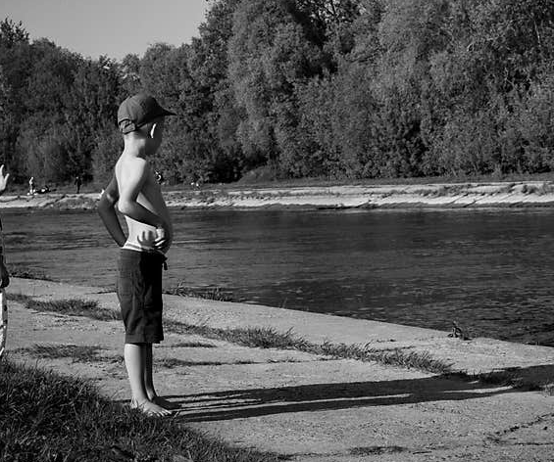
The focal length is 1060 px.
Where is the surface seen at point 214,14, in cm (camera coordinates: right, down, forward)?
(-449, -1555, 7606)

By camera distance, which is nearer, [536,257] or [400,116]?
[536,257]

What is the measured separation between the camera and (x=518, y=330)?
38.0 ft

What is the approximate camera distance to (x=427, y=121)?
5128 cm

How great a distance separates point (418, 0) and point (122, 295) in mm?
45573

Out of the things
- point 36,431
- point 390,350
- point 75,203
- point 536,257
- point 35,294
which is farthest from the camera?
point 75,203

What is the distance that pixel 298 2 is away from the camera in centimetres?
6885

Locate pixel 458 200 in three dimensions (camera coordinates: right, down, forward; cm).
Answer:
(708, -120, 4130)

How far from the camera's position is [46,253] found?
88.9 feet

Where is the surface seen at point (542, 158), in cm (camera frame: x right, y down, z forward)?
(1145, -314, 4542)

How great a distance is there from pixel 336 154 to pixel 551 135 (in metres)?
16.7

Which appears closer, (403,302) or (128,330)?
(128,330)

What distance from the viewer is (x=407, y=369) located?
303 inches

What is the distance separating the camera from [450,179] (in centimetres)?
4697

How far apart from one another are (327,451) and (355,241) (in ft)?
70.2

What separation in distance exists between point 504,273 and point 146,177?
12.0 metres

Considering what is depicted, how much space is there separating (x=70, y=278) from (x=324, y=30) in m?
53.0

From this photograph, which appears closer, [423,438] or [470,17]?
[423,438]

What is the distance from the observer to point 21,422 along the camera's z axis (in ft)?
18.5

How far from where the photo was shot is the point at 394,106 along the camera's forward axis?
174 ft

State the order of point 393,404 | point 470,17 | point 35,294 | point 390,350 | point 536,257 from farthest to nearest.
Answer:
1. point 470,17
2. point 536,257
3. point 35,294
4. point 390,350
5. point 393,404

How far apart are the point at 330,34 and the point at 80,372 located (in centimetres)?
6154

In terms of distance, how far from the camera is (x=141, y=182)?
618cm
